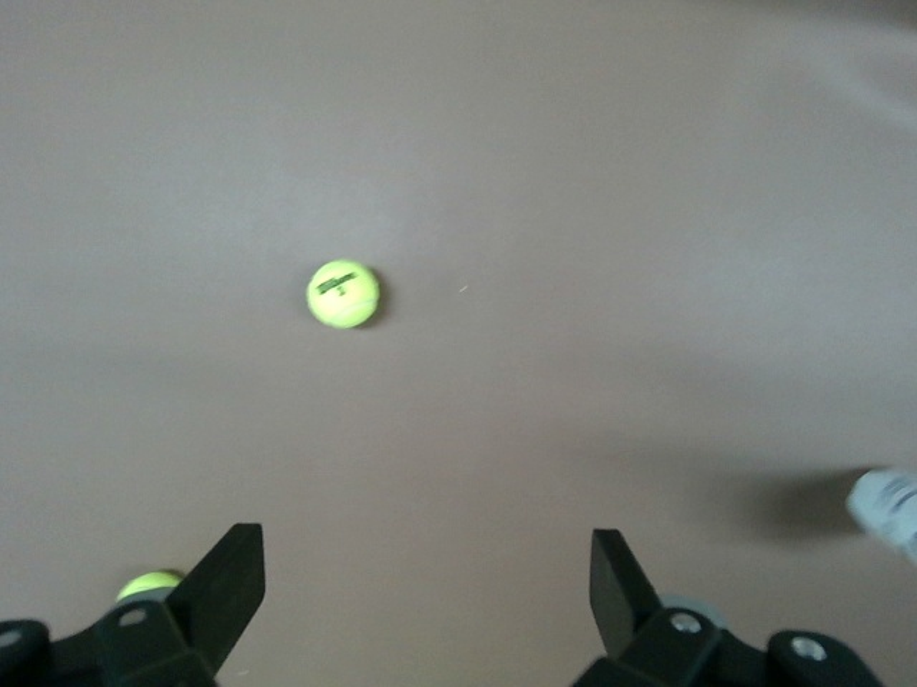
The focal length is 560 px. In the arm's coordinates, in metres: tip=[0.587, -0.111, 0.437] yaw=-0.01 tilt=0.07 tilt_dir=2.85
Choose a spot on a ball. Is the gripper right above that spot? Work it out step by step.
Ball: at (341, 292)
Where the gripper would land: (480, 379)
Error right in the image ≈ -0.130 m
Error up in the image ≈ 0.093 m
Image right, in the arm's axes = (cos(yaw), sin(yaw)) = (cos(-0.01), sin(-0.01)) = (1.000, -0.010)
Image up, in the arm's axes = (-sin(yaw), cos(yaw)) = (0.010, 1.000)
Move = error right × image right + error up × image up = -0.130 × (1.000, -0.010) + 0.093 × (0.010, 1.000) = (-0.129, 0.094) m
Goal = tip + move = (0.587, -0.111) + (-0.129, 0.094) = (0.458, -0.017) m
Length of the move = √((-0.129)² + 0.094²) = 0.160 m
Lined up (within 0.02 m)? 0.160 ≥ 0.02, so no
